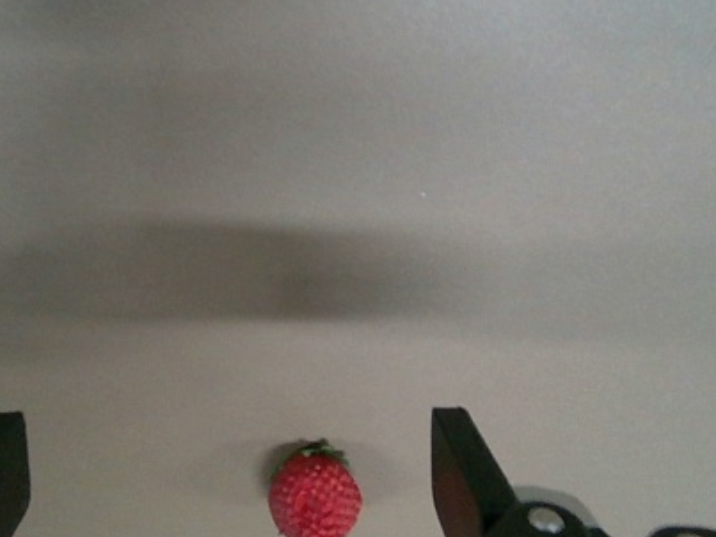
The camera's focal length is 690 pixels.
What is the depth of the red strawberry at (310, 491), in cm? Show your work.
Real size ~ 3.0 cm
Endpoints: (282, 464), (349, 530)
Apparent size = sqrt((349 - 282)**2 + (530 - 464)**2) = 94 px
Depth = focal length * real size / apparent size = 690 * 3.0 / 94 = 22.0 cm
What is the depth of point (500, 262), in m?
0.222
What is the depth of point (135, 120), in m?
0.206
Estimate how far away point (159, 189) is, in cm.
21.3
